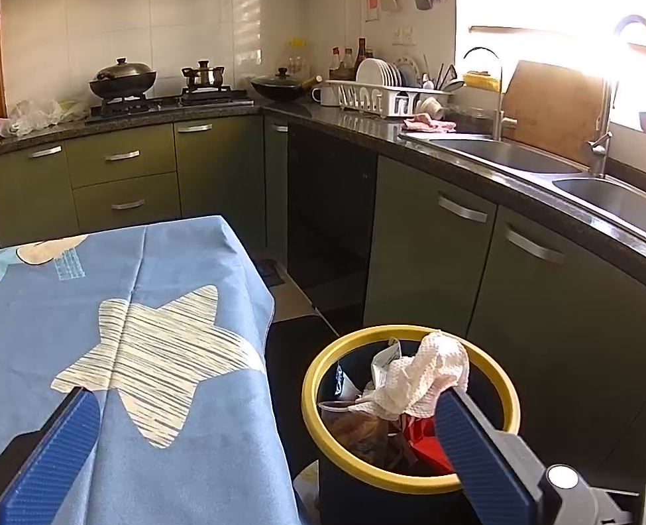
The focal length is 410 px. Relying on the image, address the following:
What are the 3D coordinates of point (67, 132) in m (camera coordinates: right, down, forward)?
(-0.998, -0.539, 1.337)

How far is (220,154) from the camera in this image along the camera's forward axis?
5.482ft

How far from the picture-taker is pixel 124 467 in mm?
241

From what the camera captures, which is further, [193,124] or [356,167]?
[193,124]

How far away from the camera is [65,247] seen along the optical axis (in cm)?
50.9

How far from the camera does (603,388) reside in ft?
1.677

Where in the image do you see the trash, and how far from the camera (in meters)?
[415, 381], 0.357 meters

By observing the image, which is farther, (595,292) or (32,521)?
(595,292)

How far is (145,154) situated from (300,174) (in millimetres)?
662

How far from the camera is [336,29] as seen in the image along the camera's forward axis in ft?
5.967

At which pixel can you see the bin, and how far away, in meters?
(503, 384), 0.406 meters

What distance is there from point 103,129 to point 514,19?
1599 mm

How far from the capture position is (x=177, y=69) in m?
1.863

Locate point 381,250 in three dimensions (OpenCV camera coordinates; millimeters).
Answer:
(155, -31, 1076)

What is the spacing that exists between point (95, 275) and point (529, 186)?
0.714 meters

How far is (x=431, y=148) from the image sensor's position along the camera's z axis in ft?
2.918

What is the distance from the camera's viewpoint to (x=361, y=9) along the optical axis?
5.645 feet

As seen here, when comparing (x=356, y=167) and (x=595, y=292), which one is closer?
(x=595, y=292)

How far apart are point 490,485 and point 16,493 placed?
100 mm
